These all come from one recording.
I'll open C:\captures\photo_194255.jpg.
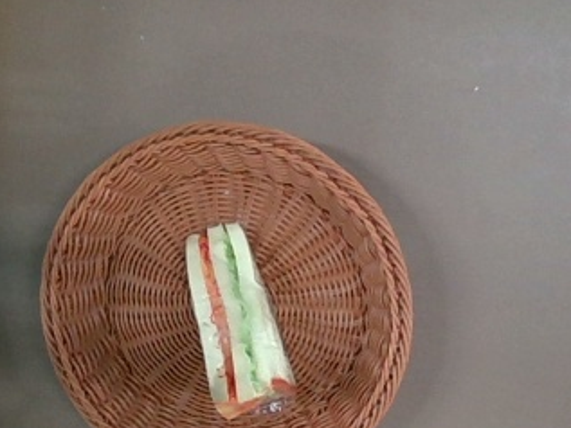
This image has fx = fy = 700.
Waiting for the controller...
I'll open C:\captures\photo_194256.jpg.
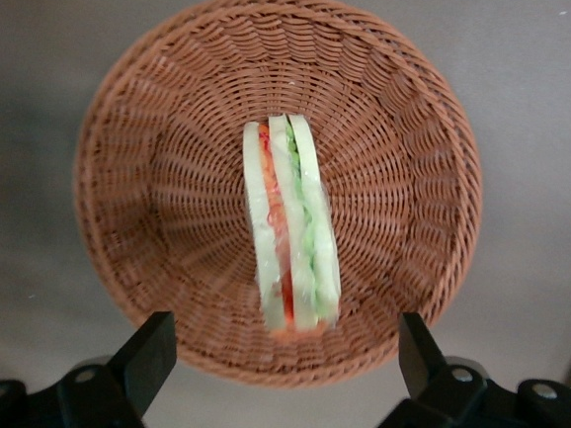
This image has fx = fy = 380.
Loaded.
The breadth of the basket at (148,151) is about 28.7cm.
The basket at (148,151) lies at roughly 30.8cm from the camera.
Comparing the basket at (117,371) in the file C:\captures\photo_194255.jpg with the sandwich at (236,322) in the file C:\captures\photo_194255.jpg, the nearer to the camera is the sandwich.
